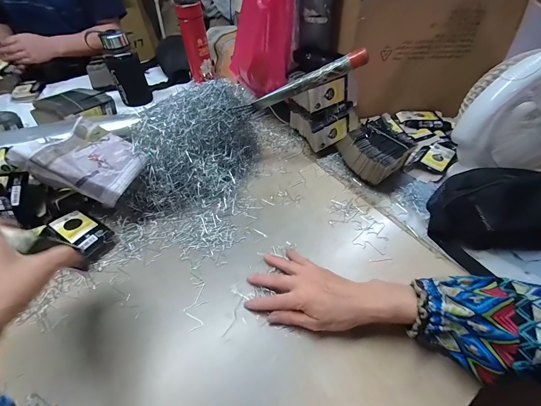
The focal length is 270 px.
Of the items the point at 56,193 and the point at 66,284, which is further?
the point at 56,193

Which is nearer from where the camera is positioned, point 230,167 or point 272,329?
point 272,329

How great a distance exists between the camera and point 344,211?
0.479 meters

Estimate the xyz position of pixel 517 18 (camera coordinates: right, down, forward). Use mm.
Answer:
(537, -402, 580)

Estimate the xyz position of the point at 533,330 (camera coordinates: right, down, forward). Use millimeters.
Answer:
(242, 117, 245)

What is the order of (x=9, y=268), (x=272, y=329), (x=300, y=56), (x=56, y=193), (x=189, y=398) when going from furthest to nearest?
(x=300, y=56) > (x=56, y=193) > (x=272, y=329) > (x=189, y=398) > (x=9, y=268)

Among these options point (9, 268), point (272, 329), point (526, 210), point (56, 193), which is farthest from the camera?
point (56, 193)

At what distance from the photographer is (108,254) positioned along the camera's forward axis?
1.396ft

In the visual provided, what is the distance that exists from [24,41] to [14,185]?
2.427 ft

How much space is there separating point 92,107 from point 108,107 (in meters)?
0.040

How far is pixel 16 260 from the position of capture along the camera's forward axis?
0.786 ft

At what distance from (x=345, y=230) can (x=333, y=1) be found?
1.544 ft

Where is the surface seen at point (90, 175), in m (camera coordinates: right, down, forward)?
(-0.275, -0.043, 0.406)

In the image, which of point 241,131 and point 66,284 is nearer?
point 66,284

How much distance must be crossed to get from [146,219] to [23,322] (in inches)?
8.06

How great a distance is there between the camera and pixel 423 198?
0.502 m

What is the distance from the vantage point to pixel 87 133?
43.1 cm

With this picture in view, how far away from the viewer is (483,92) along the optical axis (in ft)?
1.489

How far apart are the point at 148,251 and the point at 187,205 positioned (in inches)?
3.97

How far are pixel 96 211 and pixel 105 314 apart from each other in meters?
0.203

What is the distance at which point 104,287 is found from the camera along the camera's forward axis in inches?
15.31

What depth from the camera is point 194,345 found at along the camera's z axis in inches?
13.14

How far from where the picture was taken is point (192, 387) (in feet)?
1.003
